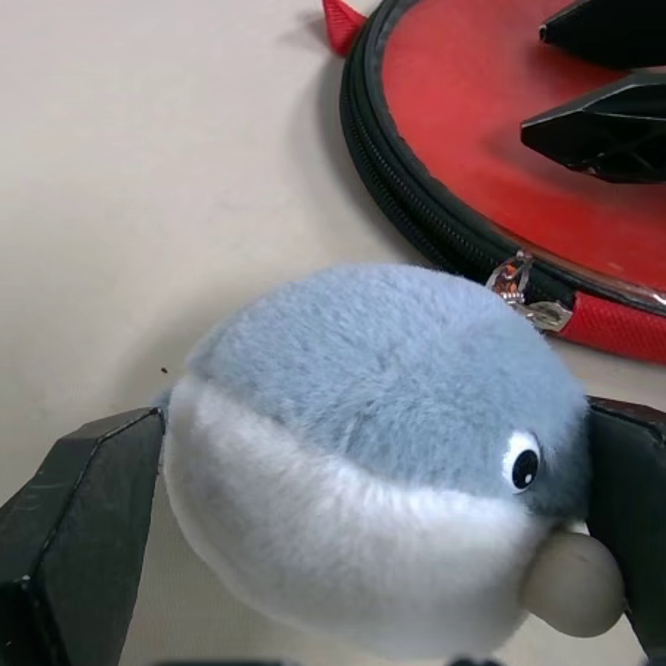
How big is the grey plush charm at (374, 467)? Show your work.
Actual span ≈ 6.8 cm
Opposite edges: (171, 503), (586, 430)
Apparent span = √((586 - 171)² + (503 - 430)²) = 421 px
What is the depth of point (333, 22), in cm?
21.1
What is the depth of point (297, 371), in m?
0.086
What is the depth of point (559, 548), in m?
0.082
